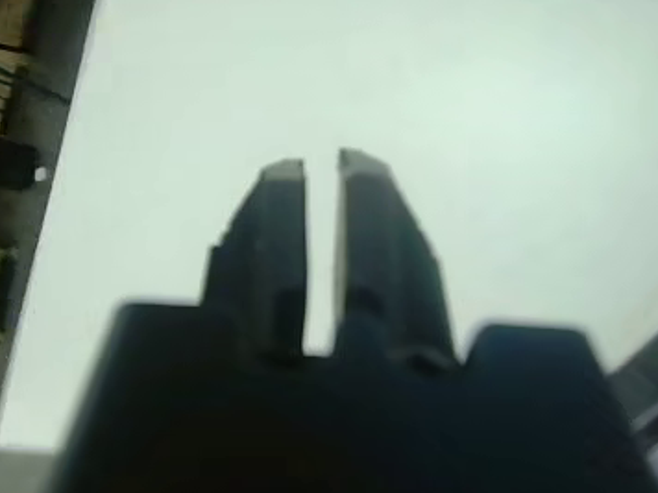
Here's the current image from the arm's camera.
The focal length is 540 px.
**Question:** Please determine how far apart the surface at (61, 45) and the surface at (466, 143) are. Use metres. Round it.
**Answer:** ~2.27 metres

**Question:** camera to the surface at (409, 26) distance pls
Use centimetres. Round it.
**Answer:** ~28 centimetres

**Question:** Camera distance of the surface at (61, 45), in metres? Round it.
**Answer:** ~2.08 metres

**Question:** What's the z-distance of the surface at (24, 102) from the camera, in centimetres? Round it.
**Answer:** ~223 centimetres

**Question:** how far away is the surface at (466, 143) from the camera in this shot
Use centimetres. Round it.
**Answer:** ~26 centimetres

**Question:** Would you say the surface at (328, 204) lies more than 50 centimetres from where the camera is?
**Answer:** No

